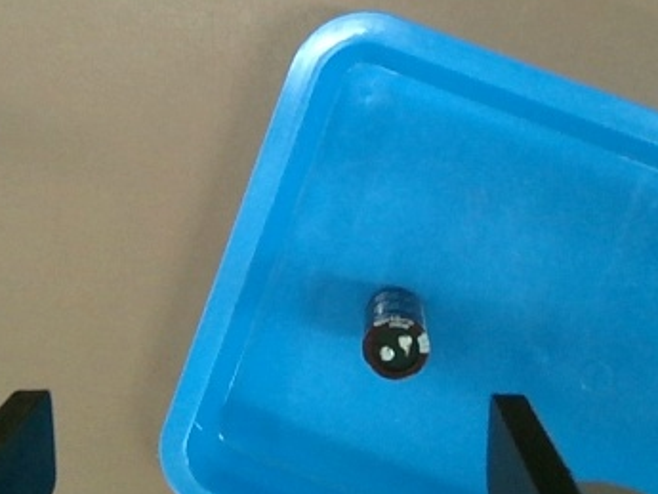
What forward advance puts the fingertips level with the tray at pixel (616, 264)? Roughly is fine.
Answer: 20 cm
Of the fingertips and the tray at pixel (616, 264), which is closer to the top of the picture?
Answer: the tray at pixel (616, 264)
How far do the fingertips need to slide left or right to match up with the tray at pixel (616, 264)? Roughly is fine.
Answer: 16 cm to the right
